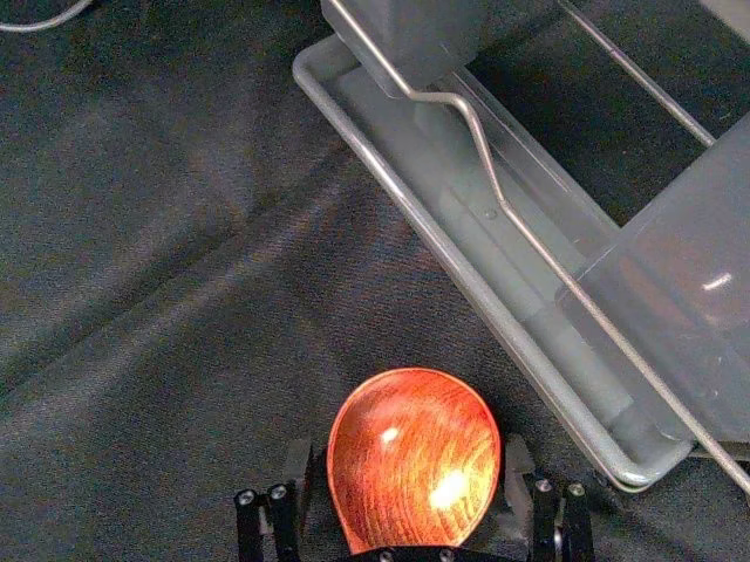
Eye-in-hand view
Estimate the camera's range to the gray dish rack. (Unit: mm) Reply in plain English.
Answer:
It's about 200 mm away.
